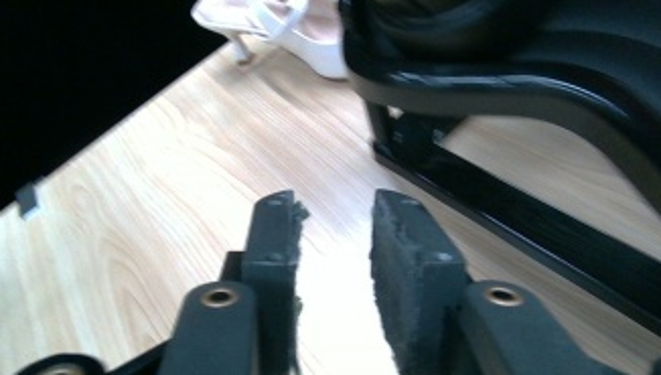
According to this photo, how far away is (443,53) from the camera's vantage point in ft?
0.647

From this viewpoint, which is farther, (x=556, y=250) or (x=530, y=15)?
(x=556, y=250)

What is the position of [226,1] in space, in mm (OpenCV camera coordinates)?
(-100, -177, 418)

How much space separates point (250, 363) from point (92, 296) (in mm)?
331

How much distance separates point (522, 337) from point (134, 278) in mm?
323

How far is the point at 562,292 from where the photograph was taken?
236 millimetres

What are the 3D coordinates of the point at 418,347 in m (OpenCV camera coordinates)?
(0.016, 0.029, 0.079)

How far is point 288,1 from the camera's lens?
0.403m

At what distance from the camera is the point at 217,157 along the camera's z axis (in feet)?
1.267

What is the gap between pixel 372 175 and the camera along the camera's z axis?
12.67 inches

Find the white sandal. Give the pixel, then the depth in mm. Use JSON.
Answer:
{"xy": [270, 7], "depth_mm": 396}

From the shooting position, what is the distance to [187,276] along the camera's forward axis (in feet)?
1.028

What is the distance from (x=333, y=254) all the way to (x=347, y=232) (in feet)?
0.061

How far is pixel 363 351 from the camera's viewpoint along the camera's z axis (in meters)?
0.245

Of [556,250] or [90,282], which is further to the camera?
[90,282]

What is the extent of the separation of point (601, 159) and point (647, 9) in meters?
0.118

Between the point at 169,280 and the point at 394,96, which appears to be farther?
the point at 169,280

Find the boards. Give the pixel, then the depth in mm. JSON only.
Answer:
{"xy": [165, 193], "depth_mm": 377}

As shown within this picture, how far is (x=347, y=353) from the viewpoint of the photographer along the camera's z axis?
0.808 feet
